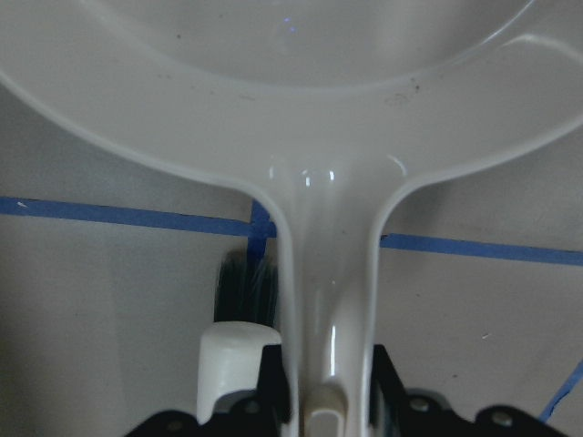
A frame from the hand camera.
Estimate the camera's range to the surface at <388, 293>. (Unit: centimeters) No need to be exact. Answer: 25cm
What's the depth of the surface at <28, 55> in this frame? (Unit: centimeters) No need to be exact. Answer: 12cm
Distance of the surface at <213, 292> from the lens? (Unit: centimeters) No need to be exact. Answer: 24cm
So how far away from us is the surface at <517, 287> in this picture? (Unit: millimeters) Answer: 254mm
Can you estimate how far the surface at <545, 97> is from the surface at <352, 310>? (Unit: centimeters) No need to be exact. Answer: 10cm
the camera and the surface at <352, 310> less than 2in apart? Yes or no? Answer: No
